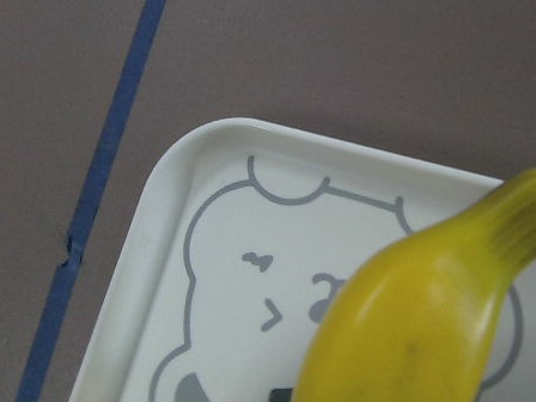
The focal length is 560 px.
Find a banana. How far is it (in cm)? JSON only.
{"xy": [403, 336], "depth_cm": 13.7}
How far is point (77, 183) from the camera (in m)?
0.22
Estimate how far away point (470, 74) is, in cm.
18.8
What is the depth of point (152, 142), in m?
0.22
